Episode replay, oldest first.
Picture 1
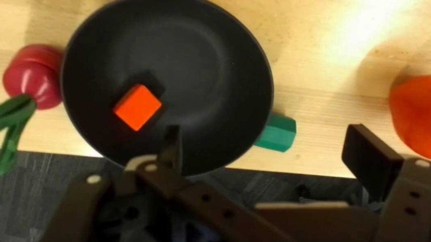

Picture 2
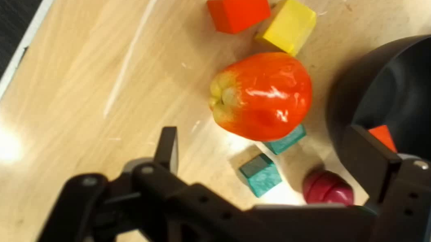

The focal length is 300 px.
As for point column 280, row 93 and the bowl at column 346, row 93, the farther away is the bowl at column 346, row 93.
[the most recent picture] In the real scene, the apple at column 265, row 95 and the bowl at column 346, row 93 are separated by 5.1 in, point to point.
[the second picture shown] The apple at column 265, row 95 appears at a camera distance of 8.3 in.
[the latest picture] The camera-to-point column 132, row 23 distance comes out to 9.3 in.
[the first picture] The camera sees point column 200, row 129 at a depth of 12.7 in.
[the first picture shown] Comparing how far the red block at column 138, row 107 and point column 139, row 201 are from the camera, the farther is the red block at column 138, row 107.
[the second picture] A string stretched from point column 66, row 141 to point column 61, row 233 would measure 7.6 in.
